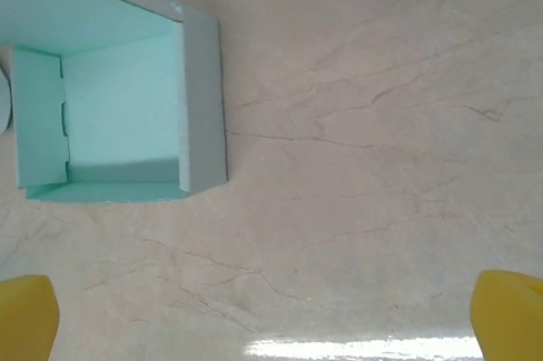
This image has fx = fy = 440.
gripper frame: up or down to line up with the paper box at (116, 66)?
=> down
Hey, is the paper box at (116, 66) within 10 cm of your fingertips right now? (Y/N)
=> N
